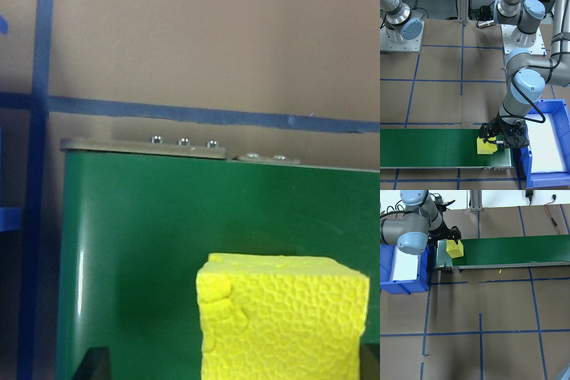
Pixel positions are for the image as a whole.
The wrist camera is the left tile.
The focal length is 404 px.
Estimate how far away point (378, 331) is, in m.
0.208
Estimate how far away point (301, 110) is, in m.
0.272
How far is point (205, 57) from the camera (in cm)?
26.5
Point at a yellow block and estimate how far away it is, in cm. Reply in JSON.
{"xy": [282, 342], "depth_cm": 14.5}
